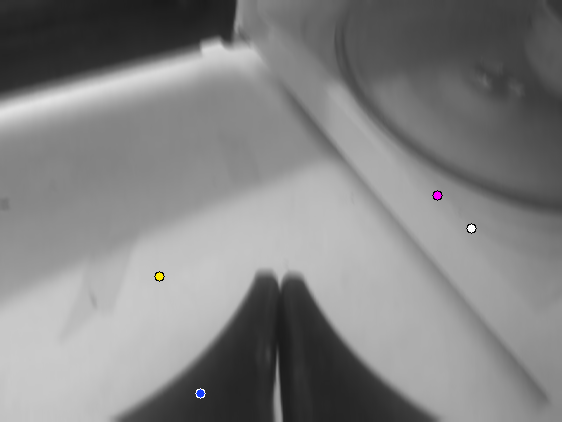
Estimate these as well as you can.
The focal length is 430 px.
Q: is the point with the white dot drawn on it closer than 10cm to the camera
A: no
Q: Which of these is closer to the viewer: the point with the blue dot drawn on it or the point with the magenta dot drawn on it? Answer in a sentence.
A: It's the point with the blue dot drawn on it.
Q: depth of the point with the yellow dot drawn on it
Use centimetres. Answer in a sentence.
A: Its depth is about 24.7cm.
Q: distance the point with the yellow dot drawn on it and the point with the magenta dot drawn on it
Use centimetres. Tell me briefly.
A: ~16.6cm
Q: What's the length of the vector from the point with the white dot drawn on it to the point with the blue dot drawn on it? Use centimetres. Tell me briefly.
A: Best guess: 21.1cm.
